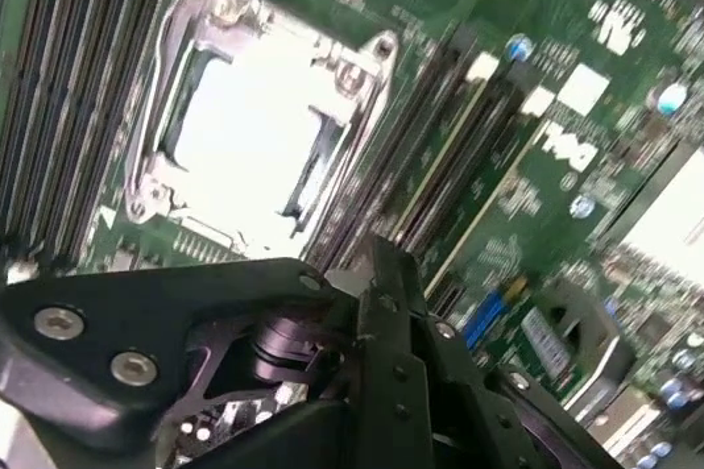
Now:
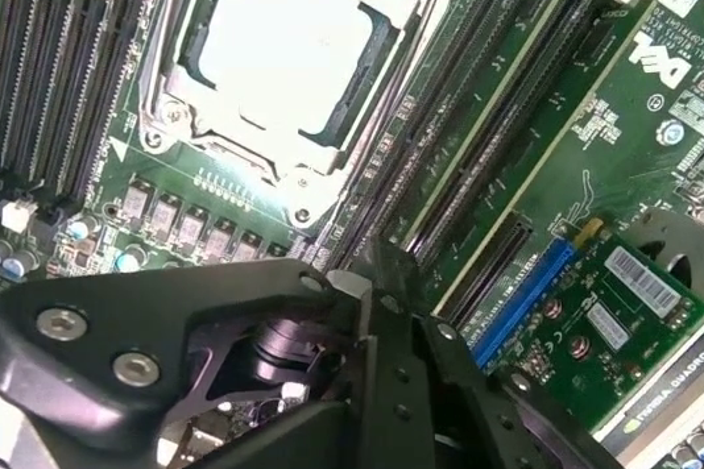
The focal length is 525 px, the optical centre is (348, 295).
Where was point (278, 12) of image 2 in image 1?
[241, 112]
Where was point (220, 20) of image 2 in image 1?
[194, 116]
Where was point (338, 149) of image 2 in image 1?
[297, 219]
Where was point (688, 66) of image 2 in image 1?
[594, 152]
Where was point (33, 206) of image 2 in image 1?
[34, 265]
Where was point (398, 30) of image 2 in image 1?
[344, 125]
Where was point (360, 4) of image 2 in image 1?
[309, 107]
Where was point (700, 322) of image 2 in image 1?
[578, 384]
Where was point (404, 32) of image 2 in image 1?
[349, 125]
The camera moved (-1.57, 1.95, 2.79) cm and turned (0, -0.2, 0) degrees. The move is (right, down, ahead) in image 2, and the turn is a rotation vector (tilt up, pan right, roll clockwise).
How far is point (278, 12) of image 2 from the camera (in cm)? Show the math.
Match in image 1: (241, 112)
Lens distortion: small
With the camera's turn undone = (241, 112) rotated by (0, 0.2, 0) degrees = (243, 112)
Disparity in y = 112 - 12 = 100 px
Pixels from centre = 112 - 295 = -183 px
Depth = (focal length * move down - pixels from centre * move ahead) / disparity = (525 * 1.95 - (-183) * 2.79) / 100 = (1023.75 - (-510.57)) / 100 = 1534.32 / 100 = 15.3 cm
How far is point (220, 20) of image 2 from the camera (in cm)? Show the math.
Match in image 1: (194, 116)
Lens distortion: small
With the camera's turn undone = (194, 116) rotated by (0, 0.2, 0) degrees = (196, 116)
Disparity in y = 116 - 20 = 96 px
Pixels from centre = 116 - 295 = -179 px
Depth = (focal length * move down - pixels from centre * move ahead) / disparity = (525 * 1.95 - (-179) * 2.79) / 96 = (1023.75 - (-499.41)) / 96 = 1523.16 / 96 = 15.9 cm
